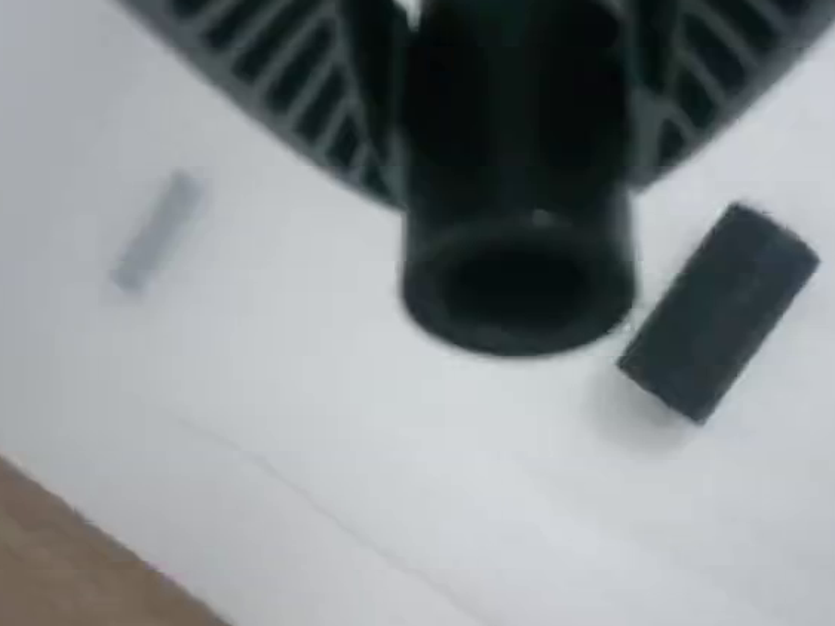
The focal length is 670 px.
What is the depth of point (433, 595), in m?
0.262
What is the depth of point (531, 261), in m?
0.093
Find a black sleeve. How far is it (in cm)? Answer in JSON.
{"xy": [516, 132], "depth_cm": 8.1}
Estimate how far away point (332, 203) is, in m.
0.254
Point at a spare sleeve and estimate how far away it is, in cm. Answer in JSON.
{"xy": [718, 313], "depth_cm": 22.3}
